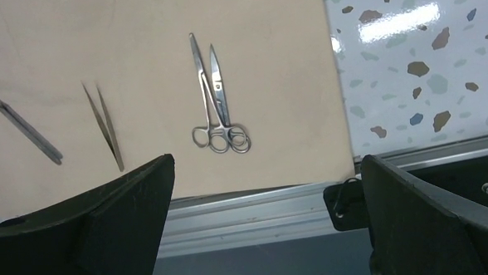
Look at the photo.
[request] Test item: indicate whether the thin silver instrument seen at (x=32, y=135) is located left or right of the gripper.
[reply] Left.
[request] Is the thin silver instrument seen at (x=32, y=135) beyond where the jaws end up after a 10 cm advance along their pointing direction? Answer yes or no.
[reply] Yes.
